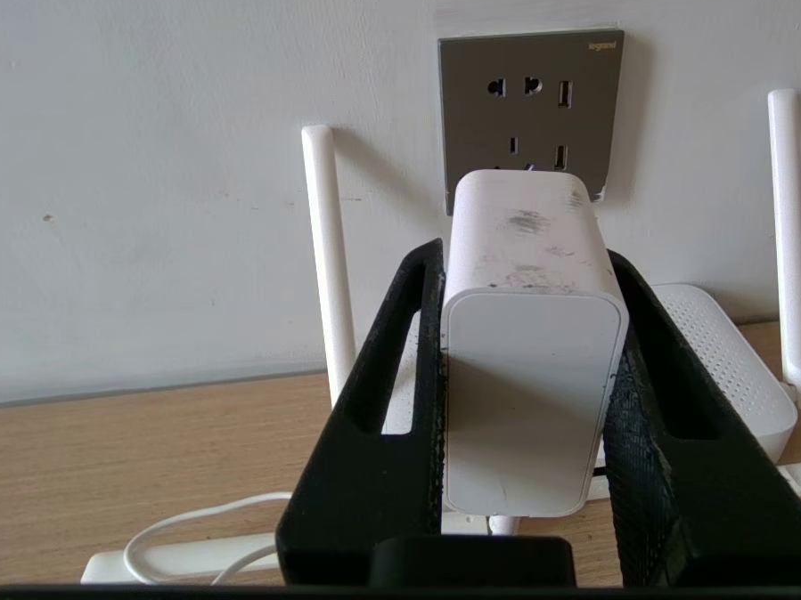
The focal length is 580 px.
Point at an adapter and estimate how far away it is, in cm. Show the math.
Location: (533, 351)
Endpoints: (444, 344), (624, 344)
Apparent size = 624 - 444 = 180 px
Physical size ≈ 2.9 cm
Distance = focal length × physical size / apparent size = 580 × 2.9 / 180 = 9.3 cm
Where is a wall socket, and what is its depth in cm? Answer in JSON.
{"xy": [533, 111], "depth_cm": 28.4}
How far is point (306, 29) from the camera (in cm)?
25.9
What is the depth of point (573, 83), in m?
0.28
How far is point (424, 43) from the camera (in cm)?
26.9
